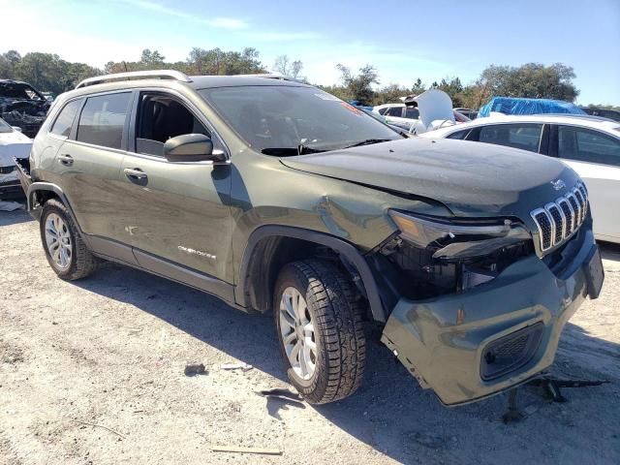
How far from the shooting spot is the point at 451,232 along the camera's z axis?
2283 millimetres

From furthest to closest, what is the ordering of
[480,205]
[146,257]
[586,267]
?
1. [146,257]
2. [586,267]
3. [480,205]

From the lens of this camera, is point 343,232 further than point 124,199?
No

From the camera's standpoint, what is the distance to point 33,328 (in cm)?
412

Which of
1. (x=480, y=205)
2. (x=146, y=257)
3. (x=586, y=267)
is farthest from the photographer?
(x=146, y=257)

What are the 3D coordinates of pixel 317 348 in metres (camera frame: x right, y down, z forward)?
(0.04, 0.61, 2.75)

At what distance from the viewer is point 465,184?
2465 mm

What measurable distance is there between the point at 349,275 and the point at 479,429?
1059 mm

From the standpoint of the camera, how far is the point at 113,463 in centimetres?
260

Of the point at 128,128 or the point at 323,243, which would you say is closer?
the point at 323,243

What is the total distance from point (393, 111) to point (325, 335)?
1748cm

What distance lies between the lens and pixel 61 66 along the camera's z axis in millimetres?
78312

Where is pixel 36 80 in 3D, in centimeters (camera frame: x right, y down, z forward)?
(-3889, -2154, 7444)

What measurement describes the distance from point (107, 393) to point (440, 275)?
84.5 inches

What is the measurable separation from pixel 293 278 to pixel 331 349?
17.9 inches

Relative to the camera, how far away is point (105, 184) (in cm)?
414

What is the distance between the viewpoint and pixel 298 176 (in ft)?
9.27

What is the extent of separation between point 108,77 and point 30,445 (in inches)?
119

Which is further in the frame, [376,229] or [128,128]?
[128,128]

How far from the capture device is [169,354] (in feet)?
12.1

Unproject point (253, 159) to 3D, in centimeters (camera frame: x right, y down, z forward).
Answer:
(-34, -43, 312)

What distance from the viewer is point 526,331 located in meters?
2.34

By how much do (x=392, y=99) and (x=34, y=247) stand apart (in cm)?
4143
